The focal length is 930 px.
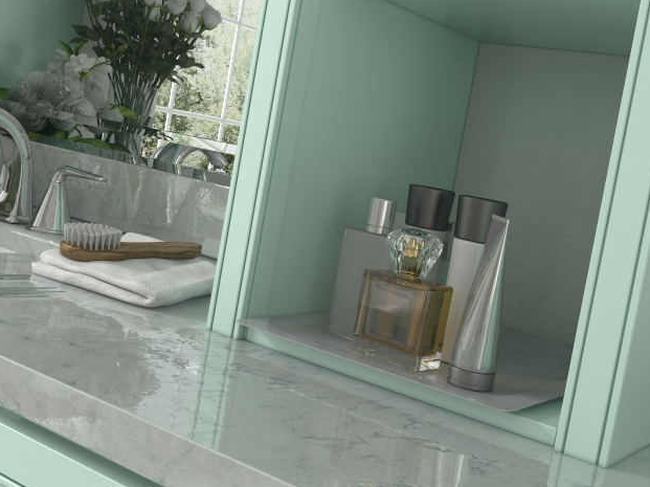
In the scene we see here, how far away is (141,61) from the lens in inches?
72.0

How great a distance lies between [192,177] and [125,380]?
0.91 meters

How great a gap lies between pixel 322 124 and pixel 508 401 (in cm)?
42

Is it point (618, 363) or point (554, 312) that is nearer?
point (618, 363)

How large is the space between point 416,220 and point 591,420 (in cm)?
37

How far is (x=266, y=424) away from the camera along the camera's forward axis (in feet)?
2.59

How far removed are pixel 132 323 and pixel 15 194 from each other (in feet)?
2.45

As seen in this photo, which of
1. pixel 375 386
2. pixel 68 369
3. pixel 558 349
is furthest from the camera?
pixel 558 349

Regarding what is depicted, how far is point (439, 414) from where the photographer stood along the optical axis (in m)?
0.91

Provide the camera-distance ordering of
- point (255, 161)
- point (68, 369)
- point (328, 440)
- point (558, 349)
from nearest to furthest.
1. point (328, 440)
2. point (68, 369)
3. point (255, 161)
4. point (558, 349)

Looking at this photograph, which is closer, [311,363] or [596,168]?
[311,363]

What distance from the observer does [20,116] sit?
6.64 feet

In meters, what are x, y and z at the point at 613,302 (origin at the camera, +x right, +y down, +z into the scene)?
(0.26, 0.05, 0.82)

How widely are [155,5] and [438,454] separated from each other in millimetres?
1278

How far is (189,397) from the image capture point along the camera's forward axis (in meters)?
0.83

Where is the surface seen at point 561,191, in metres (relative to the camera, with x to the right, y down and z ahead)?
(0.34, -0.07, 1.31)

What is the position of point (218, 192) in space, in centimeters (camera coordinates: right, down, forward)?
(-19, -9, 168)

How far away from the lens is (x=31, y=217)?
66.0 inches

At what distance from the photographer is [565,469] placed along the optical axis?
0.80 m

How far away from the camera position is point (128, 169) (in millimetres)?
1822

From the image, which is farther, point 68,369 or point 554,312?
point 554,312

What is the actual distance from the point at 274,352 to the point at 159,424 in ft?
1.04

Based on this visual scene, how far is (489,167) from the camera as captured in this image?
1377mm
